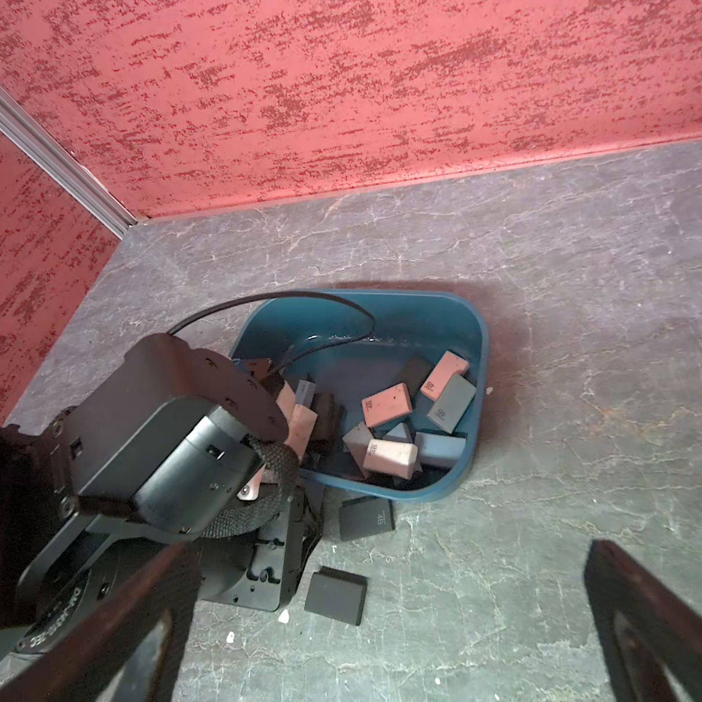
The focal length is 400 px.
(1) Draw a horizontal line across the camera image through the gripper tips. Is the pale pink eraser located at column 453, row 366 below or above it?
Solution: Above.
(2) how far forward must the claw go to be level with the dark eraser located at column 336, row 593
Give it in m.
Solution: 0.128 m.
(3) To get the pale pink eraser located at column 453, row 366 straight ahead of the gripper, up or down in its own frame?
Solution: Down.
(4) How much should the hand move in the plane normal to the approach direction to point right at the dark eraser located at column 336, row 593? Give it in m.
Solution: Left: 0.043 m, down: 0.206 m.
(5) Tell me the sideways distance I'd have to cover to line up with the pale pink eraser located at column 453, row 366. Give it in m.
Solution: Right: 0.056 m.
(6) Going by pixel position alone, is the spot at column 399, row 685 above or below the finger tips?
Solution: Below.
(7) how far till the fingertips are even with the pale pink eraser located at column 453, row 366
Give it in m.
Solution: 0.255 m.
